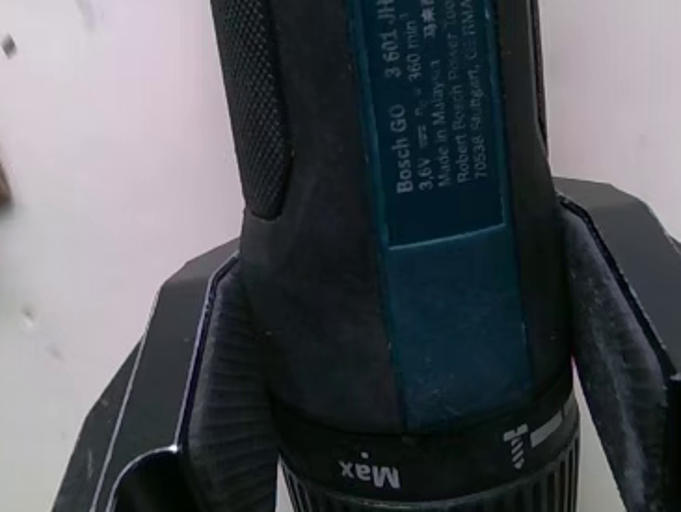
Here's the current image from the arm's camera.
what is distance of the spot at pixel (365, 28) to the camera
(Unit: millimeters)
Approximately 67 mm
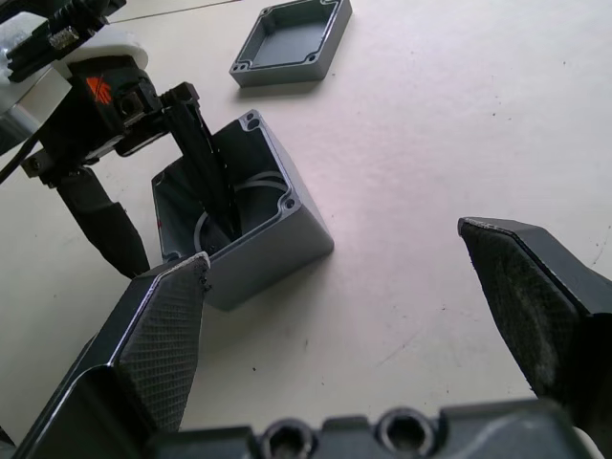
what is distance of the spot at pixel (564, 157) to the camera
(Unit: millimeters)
Approximately 172 mm
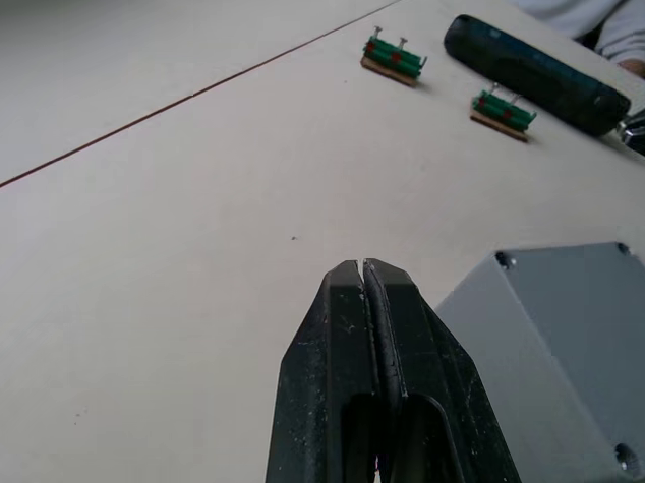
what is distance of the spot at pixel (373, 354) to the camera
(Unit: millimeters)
Approximately 65 mm
